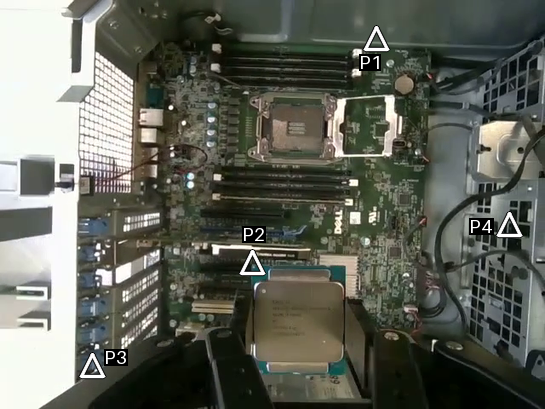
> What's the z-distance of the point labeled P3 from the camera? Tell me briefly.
About 9.9 inches.
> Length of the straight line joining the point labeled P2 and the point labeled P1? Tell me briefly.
Roughly 10.7 inches.
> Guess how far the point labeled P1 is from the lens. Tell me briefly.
Approximately 13.7 inches.
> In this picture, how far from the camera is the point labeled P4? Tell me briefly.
12.6 inches from the camera.
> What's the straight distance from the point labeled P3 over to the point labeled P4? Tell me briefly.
approx 15.1 inches
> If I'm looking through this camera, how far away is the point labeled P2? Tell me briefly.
Looks like 14.6 inches.
